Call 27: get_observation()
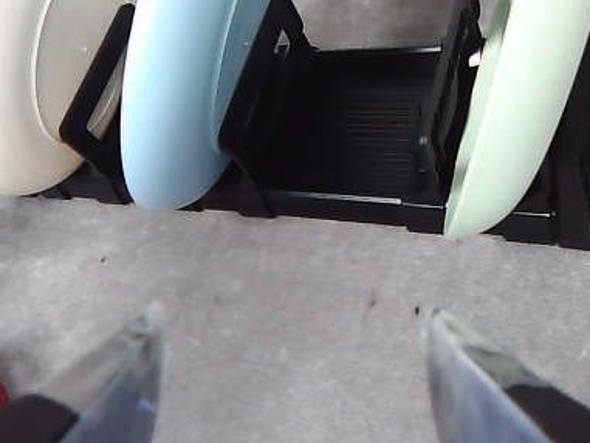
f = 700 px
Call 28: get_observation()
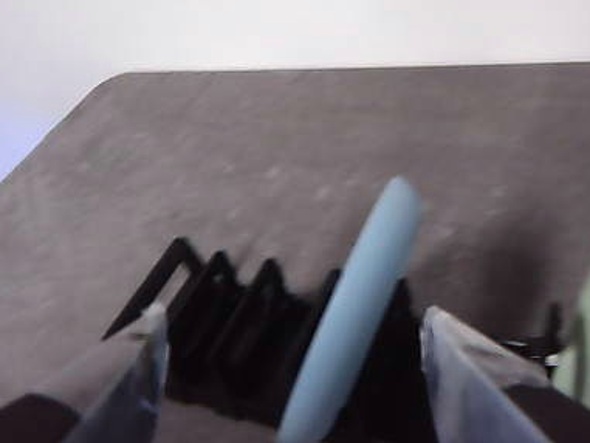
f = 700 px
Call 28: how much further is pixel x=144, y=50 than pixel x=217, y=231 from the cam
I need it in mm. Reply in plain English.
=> Depth difference is 313mm.
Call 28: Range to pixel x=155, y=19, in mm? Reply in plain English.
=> Its depth is about 1005mm.
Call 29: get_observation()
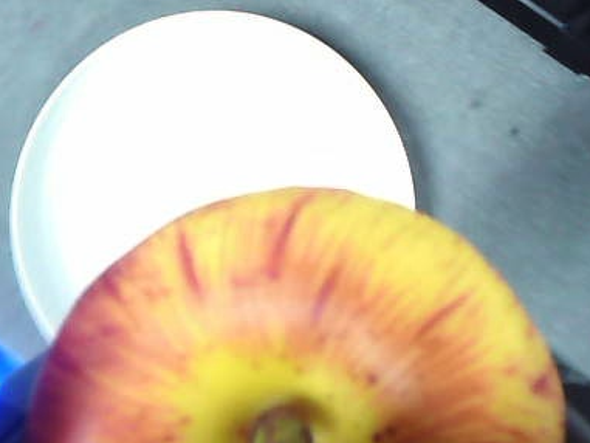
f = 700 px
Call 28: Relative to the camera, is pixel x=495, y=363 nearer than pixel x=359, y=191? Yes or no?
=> Yes
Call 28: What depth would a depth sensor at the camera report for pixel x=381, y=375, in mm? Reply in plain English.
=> That's 527mm.
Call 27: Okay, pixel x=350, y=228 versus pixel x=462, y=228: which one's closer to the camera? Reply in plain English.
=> It's pixel x=462, y=228.
